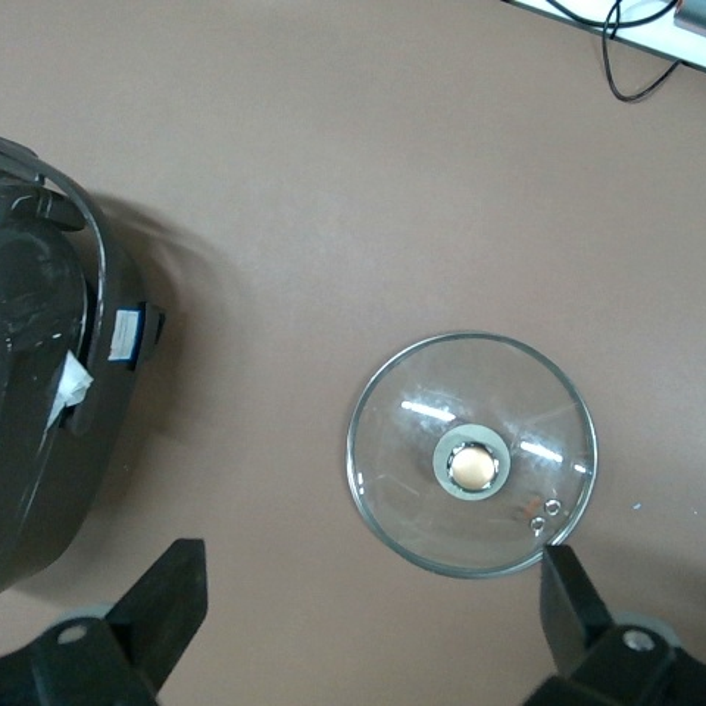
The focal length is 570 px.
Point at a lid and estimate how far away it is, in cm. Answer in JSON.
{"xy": [471, 452], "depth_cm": 49.9}
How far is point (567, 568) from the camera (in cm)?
13.5
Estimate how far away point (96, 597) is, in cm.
59.0
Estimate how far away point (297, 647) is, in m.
0.576
